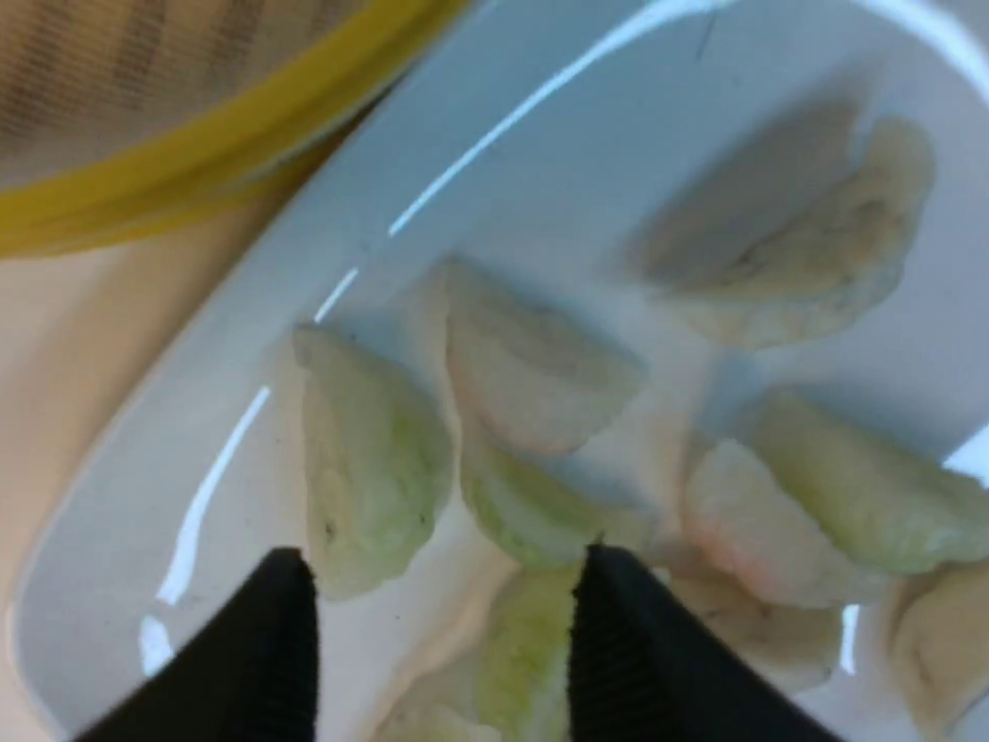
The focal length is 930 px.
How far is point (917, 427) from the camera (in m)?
0.202
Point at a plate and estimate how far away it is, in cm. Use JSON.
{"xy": [664, 114], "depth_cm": 17.6}
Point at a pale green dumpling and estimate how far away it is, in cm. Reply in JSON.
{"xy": [376, 431], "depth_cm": 18.0}
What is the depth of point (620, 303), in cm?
18.6
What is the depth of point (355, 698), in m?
0.207
